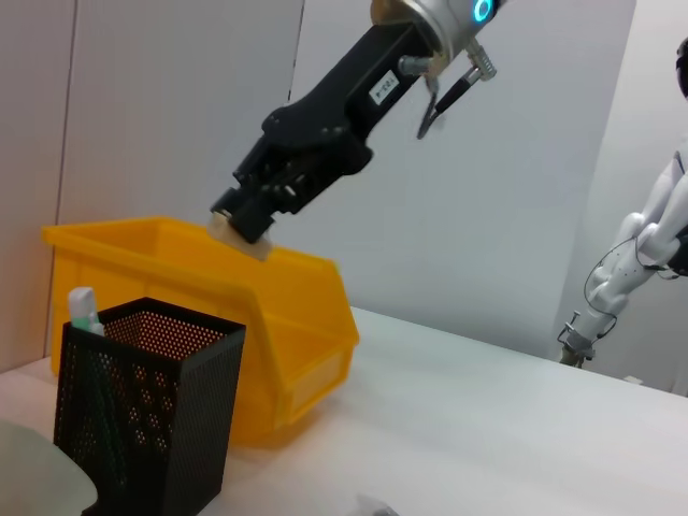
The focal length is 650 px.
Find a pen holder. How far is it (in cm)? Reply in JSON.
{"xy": [146, 391], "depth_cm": 33.0}
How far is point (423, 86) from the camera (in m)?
0.818
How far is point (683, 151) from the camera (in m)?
1.914
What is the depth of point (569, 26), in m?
0.764
